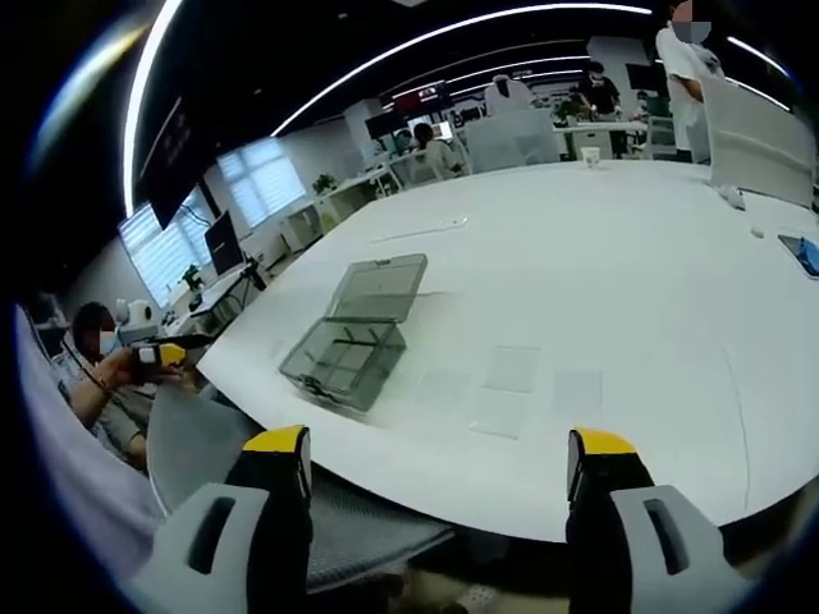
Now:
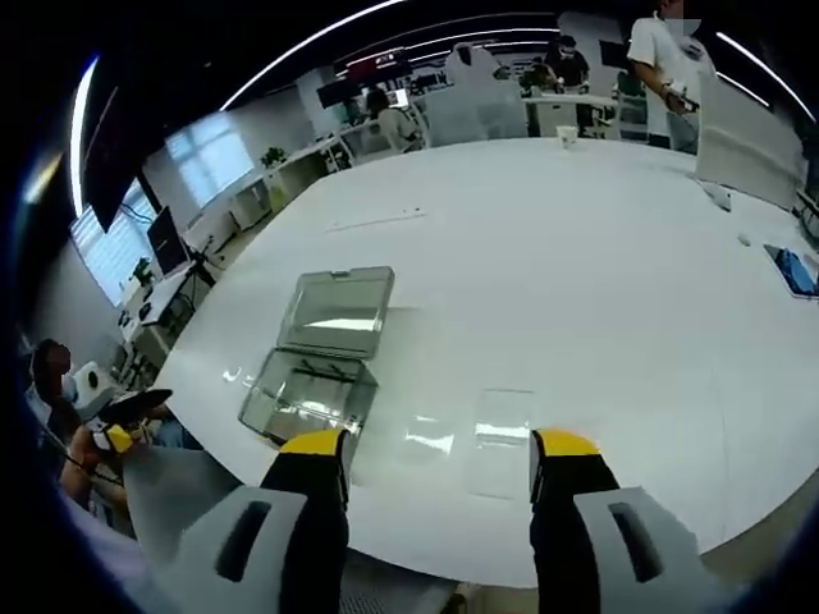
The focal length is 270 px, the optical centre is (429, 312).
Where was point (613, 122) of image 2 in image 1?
[645, 146]
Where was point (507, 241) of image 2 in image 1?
[530, 241]
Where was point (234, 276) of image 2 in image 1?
[287, 275]
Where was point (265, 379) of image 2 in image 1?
[309, 343]
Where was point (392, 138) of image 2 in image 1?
[437, 169]
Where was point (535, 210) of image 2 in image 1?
[557, 218]
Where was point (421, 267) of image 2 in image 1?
[454, 264]
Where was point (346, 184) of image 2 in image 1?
[393, 203]
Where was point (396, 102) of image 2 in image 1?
[440, 135]
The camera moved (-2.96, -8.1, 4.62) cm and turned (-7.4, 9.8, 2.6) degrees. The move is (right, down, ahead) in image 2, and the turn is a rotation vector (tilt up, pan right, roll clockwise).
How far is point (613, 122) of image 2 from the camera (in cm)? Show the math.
In image 1: (645, 146)
Lens distortion: too large to triangulate
Depth ≈ 154.6 cm
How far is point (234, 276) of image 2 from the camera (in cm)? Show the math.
In image 1: (287, 275)
Lens distortion: too large to triangulate
Depth ≈ 68.0 cm
